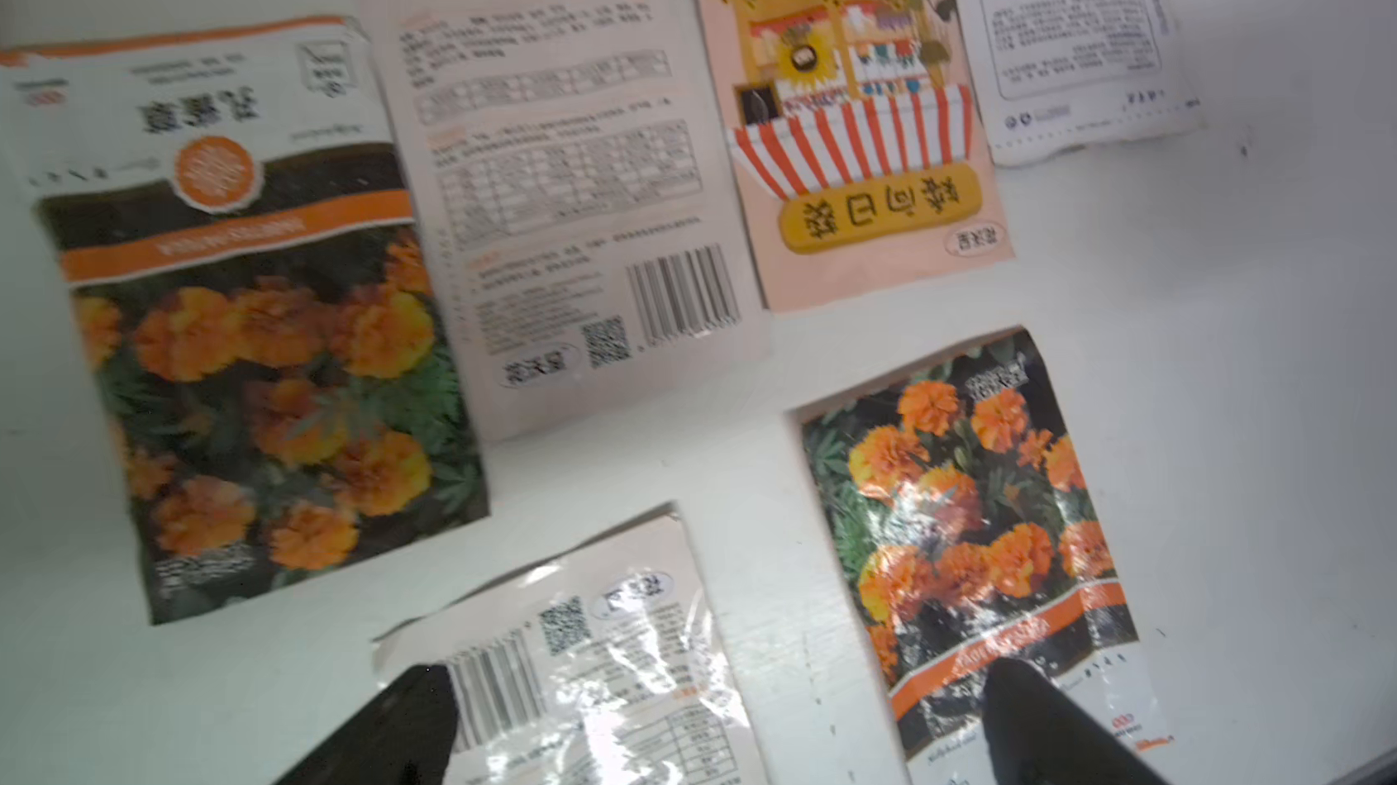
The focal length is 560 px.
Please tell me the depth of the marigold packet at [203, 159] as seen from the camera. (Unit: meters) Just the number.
0.187
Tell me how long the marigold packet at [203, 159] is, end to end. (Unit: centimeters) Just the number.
17.8
